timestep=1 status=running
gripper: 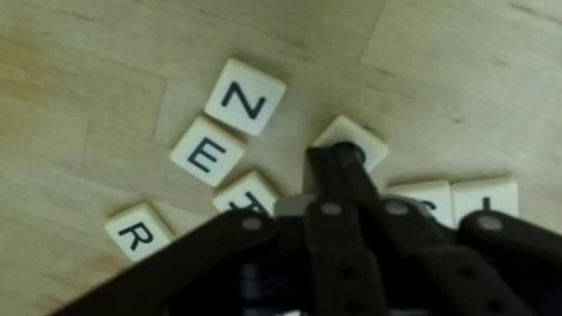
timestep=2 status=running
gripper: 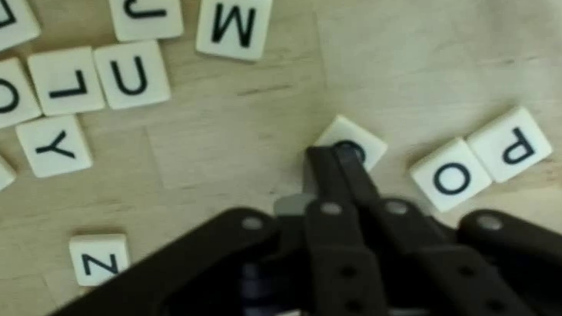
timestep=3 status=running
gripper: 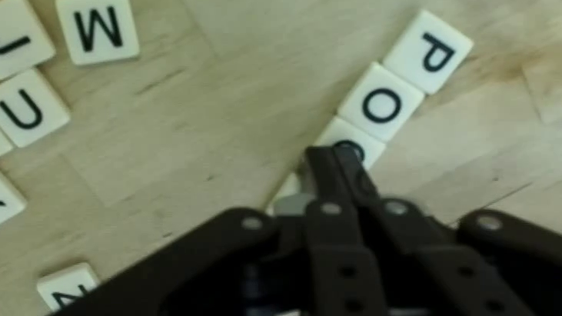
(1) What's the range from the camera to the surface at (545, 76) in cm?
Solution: roughly 17.4 cm
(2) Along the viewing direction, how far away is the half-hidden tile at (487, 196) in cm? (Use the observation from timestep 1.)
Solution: roughly 17.8 cm
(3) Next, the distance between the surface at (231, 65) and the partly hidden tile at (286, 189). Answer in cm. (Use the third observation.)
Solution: roughly 4.4 cm
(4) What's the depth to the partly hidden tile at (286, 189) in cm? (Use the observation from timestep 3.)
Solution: roughly 17.9 cm
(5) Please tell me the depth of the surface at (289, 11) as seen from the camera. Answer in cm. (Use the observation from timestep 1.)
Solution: roughly 15.4 cm
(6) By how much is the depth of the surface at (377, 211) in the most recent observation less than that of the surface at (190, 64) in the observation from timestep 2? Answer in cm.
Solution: 3.0 cm
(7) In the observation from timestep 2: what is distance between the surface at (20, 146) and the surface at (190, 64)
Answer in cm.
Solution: roughly 6.0 cm
